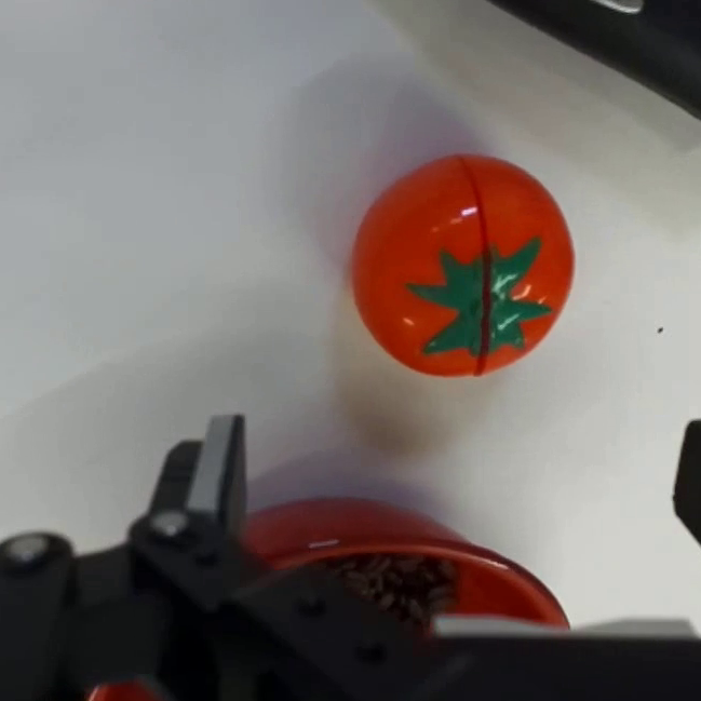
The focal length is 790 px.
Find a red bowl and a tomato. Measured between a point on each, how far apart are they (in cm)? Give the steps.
Red bowl: pixel (306, 530), depth ≈ 23.6 cm
Tomato: pixel (464, 244), depth ≈ 19.2 cm
Gap across the image ≈ 8.8 cm
Depth gap = 23.6 − 19.2 = 4.4 cm
Total distance = √(gap across the image² + depth gap²) = √(8.8² + 4.4²) = 9.8 cm
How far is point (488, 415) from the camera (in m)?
0.277
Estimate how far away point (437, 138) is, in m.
0.222
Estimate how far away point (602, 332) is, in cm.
26.7
